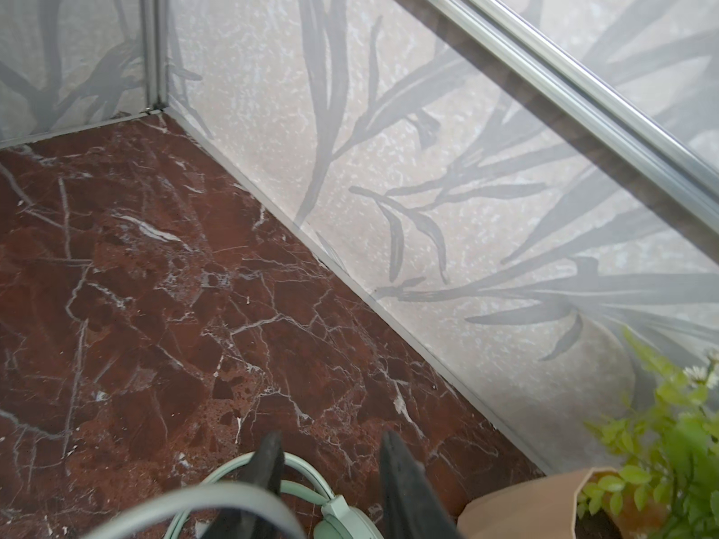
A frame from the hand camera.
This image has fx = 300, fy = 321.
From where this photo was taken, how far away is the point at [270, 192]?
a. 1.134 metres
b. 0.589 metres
b
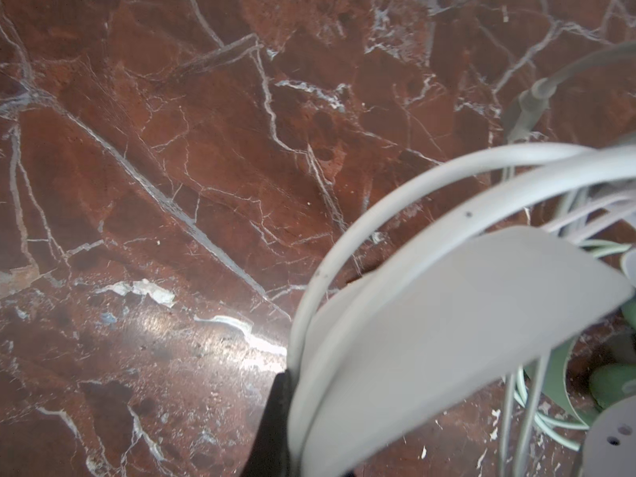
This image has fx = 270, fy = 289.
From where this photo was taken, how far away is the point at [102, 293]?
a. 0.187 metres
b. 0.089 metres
a
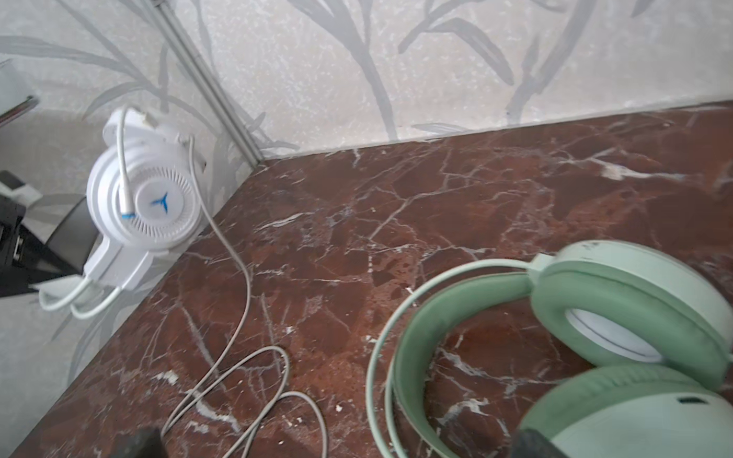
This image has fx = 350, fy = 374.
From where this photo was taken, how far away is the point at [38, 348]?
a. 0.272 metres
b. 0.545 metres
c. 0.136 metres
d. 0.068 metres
b
